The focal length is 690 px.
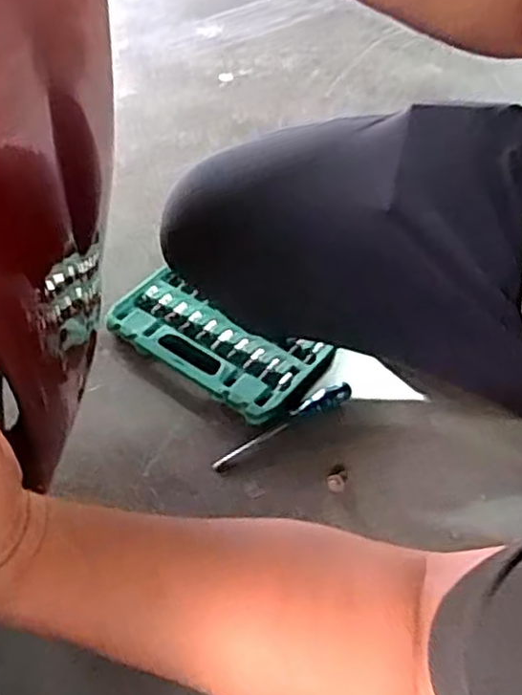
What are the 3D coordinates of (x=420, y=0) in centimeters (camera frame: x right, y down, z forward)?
(7.2, -15.8, 34.5)

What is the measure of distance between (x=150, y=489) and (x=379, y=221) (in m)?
0.36

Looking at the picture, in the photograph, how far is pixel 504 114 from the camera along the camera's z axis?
56.0cm

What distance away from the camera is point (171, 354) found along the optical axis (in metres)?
0.82

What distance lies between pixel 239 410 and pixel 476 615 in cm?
50.0

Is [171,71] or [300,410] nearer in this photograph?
[300,410]

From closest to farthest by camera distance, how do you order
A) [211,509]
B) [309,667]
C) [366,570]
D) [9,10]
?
[309,667] < [366,570] < [9,10] < [211,509]

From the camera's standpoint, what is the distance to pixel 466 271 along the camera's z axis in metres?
0.49

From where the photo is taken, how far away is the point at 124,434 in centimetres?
76.0

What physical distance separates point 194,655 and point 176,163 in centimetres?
99.0

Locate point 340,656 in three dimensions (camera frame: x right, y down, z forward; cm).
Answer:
(3.5, 13.4, 29.3)

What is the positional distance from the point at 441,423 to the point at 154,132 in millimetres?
707

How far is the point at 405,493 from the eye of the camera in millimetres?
747

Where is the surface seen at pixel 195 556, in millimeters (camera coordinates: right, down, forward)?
(-30, 97, 312)

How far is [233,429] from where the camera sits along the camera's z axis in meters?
0.77

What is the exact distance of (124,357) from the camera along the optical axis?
82.1cm

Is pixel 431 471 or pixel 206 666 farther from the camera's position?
pixel 431 471

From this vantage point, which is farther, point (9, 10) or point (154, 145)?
point (154, 145)

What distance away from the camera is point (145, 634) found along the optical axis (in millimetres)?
291

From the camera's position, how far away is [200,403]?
0.79 meters

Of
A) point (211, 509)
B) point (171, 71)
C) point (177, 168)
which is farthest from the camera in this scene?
point (171, 71)

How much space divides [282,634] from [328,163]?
0.40 meters

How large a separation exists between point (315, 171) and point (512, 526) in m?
0.41
